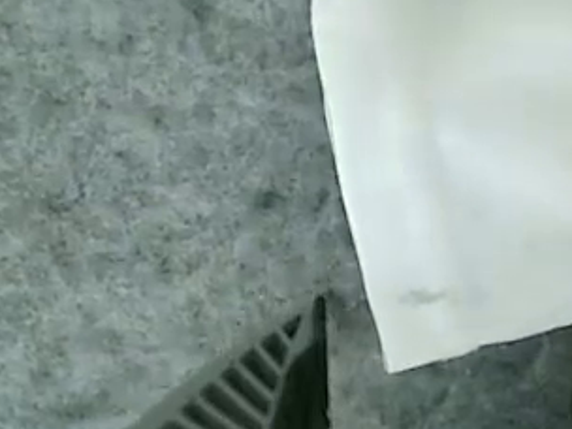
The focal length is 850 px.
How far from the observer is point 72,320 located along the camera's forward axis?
185 millimetres

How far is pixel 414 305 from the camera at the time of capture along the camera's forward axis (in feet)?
0.571

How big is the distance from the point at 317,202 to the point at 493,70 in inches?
1.72

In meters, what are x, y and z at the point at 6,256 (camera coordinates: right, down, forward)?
(-0.055, 0.008, 0.178)

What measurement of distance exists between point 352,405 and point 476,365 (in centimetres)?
2.9

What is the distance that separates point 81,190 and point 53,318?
3.0cm

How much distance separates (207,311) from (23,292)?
37 mm

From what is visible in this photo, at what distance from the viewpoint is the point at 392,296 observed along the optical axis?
174 millimetres

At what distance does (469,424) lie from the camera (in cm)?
19.3

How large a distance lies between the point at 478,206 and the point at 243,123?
47 millimetres

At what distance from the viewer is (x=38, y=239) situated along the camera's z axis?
0.578ft

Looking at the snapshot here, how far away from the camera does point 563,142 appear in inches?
5.95

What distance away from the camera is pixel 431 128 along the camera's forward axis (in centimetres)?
15.3

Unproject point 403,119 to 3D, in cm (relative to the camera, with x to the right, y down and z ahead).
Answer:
(2.1, -1.7, 15.3)

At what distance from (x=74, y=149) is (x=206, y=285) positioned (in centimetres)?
3.7

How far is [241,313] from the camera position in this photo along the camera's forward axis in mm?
182

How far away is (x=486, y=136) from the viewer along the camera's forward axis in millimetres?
151

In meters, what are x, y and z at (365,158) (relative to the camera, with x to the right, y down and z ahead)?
(0.015, -0.010, 0.159)
